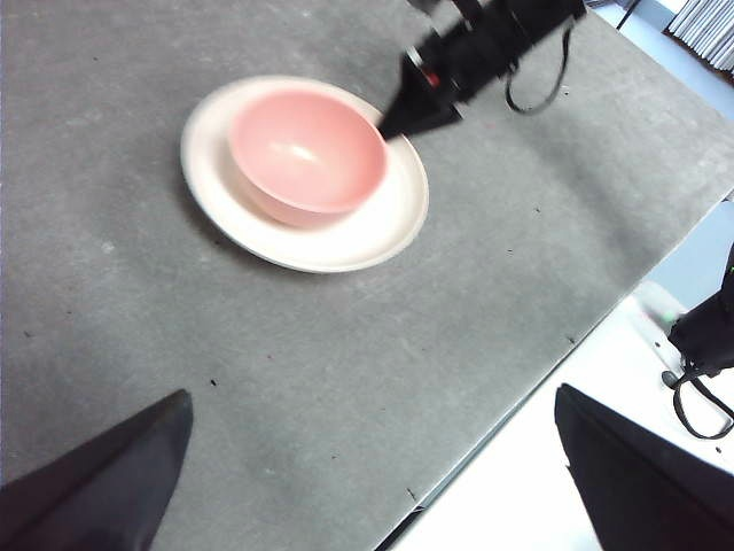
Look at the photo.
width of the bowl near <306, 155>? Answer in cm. 12.7 cm
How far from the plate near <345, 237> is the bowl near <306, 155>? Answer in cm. 9.0 cm
